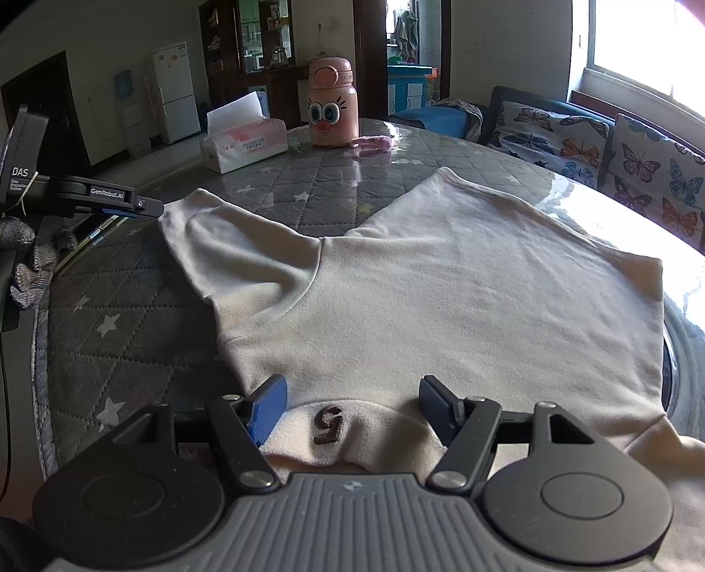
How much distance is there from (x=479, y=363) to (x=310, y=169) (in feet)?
1.147

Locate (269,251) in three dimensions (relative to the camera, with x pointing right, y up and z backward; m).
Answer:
(-0.068, 0.043, -0.258)

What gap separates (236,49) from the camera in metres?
3.243

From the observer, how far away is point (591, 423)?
14.6cm

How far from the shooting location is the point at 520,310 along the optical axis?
0.215m

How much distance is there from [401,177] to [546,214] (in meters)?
0.183

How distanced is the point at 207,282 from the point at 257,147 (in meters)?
0.314

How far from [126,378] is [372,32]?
112.98 inches

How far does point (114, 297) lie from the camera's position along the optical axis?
243 millimetres

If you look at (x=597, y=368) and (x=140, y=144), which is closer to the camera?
(x=597, y=368)

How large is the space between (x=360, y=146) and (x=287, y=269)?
0.350m

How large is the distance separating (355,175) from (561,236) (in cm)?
25.9

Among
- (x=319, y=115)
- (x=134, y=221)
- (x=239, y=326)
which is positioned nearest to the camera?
(x=239, y=326)

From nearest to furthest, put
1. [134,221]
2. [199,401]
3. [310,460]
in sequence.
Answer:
1. [310,460]
2. [199,401]
3. [134,221]

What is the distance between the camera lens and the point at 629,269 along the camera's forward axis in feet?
0.789

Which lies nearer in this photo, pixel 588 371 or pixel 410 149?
pixel 588 371

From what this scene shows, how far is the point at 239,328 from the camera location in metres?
0.194

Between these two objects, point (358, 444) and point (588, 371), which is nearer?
point (358, 444)

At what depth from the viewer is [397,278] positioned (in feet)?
0.799

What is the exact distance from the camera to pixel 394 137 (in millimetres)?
533

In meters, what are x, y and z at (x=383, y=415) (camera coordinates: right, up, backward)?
(0.015, -0.053, -0.151)

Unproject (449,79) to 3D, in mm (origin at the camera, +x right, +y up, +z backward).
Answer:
(639, 1490, -1721)

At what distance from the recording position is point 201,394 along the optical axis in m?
0.174
